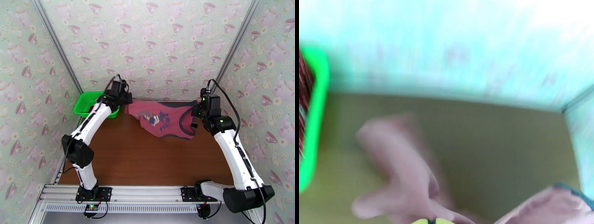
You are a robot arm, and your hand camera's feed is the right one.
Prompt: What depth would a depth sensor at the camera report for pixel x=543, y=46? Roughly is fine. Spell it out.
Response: Thirty-nine centimetres

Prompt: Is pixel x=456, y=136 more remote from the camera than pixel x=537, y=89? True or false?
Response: False

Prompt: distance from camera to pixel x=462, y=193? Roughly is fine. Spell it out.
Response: Thirty-eight centimetres

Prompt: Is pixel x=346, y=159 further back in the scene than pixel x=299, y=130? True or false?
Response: True

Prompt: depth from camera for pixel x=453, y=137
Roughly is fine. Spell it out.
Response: Forty-three centimetres

